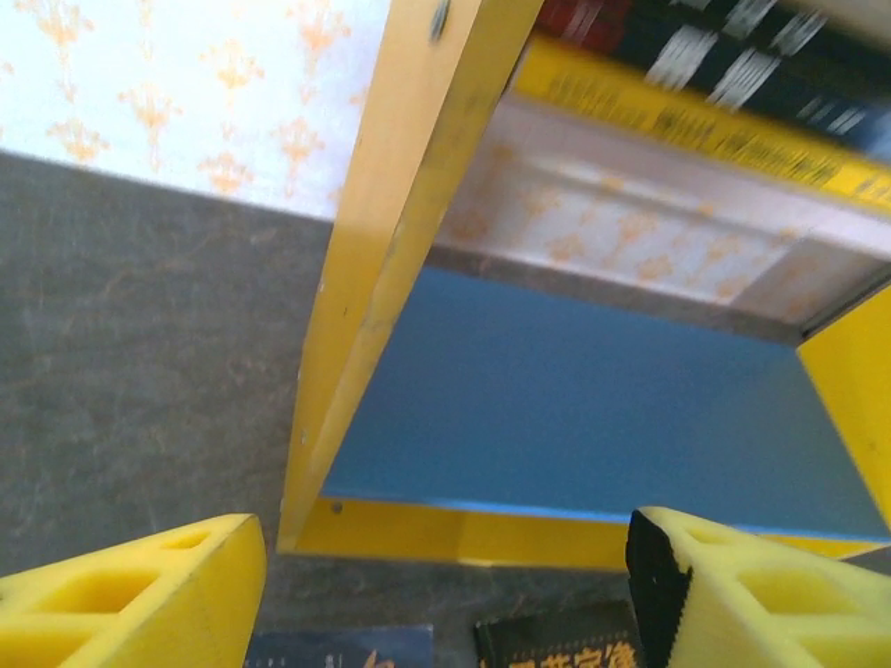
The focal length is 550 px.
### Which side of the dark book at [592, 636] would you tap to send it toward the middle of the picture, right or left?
Right.

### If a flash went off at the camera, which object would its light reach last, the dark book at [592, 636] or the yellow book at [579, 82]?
The dark book.

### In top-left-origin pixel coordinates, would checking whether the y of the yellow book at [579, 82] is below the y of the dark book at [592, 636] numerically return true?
Yes.

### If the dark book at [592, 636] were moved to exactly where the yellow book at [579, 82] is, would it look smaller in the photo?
No.

